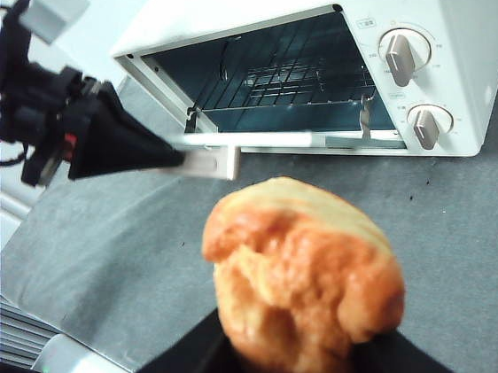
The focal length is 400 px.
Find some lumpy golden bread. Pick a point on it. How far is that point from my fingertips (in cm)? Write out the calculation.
Where the fingertips would meet: pixel (293, 301), depth ~ 12.3 cm
Lumpy golden bread: pixel (310, 283), depth ~ 8.1 cm
Ahead = object depth - fingertip depth = 8.1 - 12.3 = -4.2 cm
Right of the fingertips ~ 0.3 cm
Down from the fingertips ~ -1.4 cm
Total distance = sqrt(ahead**2 + right**2 + down**2) = sqrt((-4.2)**2 + 0.3**2 + (-1.4)**2) = 4.4 cm
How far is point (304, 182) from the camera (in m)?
0.482
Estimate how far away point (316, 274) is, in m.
0.081
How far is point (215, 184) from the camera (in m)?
0.565
